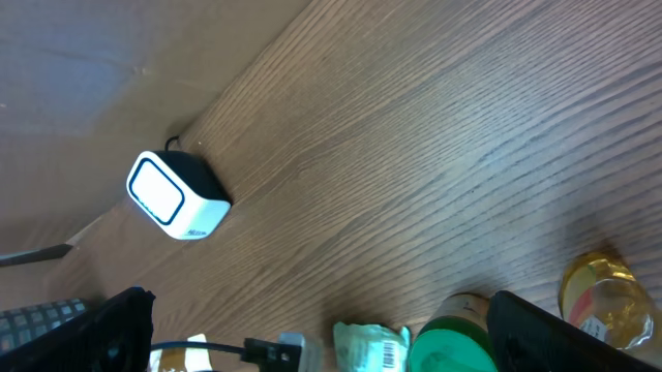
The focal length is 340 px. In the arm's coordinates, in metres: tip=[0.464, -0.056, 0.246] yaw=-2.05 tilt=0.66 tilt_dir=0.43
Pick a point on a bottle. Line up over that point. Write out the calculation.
Bottle: pixel (607, 308)
Going straight down, the gripper lands at: (473, 214)
Offset right in the picture ~ 0.087 m
Offset up in the picture ~ -0.042 m
Picture right, in the arm's axes = (cos(yaw), sin(yaw)) = (cos(-2.05), sin(-2.05)) = (-0.461, -0.887)
Picture up, in the arm's axes = (-sin(yaw), cos(yaw)) = (0.887, -0.461)
Move = offset right * picture right + offset up * picture up = 0.087 * (-0.461, -0.887) + (-0.042) * (0.887, -0.461) = (-0.077, -0.058) m
Goal = tip + move = (0.464, -0.056) + (-0.077, -0.058) = (0.387, -0.114) m
Length of the move = sqrt((-0.077)**2 + (-0.058)**2) = 0.096 m
Lined up before the move (within 0.02 m)? 0.096 >= 0.02, so no
